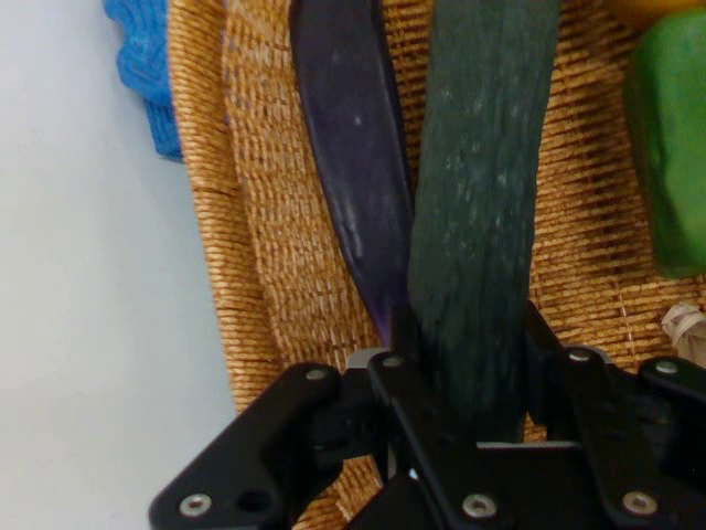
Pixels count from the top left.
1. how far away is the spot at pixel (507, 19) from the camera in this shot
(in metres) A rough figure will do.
0.16
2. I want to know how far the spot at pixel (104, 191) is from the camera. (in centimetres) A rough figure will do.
43
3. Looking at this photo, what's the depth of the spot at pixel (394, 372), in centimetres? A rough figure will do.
14
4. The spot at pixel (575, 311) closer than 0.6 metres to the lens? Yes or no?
yes
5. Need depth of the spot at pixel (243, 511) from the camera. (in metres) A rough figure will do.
0.10
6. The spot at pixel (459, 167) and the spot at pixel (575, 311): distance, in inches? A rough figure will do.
4
